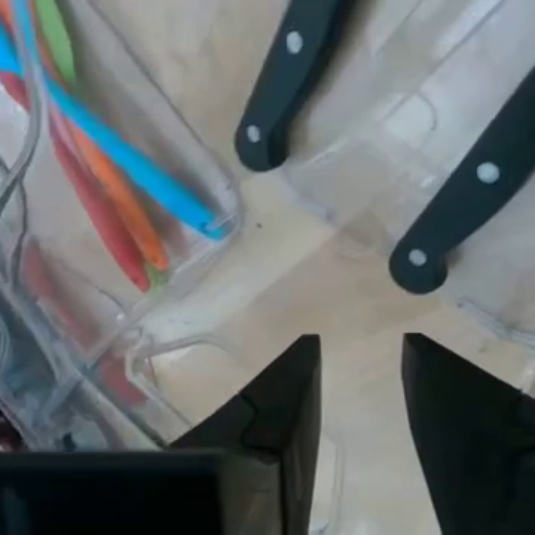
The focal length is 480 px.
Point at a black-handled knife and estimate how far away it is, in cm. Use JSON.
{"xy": [302, 51], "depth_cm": 15.0}
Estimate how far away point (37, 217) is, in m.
0.393
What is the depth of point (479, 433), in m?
0.066
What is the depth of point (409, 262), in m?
0.163
